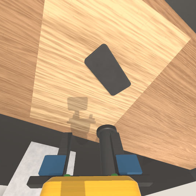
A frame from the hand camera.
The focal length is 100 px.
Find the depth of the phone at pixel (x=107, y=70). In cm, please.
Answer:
Approximately 27.0 cm.
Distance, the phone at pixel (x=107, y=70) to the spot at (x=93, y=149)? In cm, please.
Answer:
My estimate is 178.9 cm.
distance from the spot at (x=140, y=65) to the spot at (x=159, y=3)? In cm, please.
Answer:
About 12.7 cm.
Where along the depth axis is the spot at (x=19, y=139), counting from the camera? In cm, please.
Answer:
Maybe 148.1 cm.
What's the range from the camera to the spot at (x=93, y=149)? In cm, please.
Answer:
175.3 cm, roughly.
